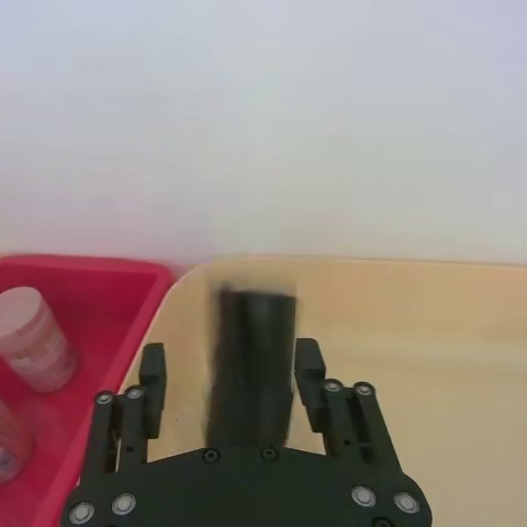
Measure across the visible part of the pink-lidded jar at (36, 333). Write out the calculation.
True size ≈ 4.7 cm
Endpoints: (8, 362), (53, 317)
Size in pixels = √((53 - 8)² + (362 - 317)²) = 64 px
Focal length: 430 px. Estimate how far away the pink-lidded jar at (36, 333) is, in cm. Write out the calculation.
Depth = focal length × true size / size in pixels = 430 × 4.7 / 64 = 31.6 cm
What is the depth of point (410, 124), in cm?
22.1
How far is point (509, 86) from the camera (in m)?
0.194
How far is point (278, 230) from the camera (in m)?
0.306
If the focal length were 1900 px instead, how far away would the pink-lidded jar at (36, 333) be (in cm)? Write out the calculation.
Depth = focal length × true size / size in pixels = 1900 × 4.7 / 64 = 139.5 cm
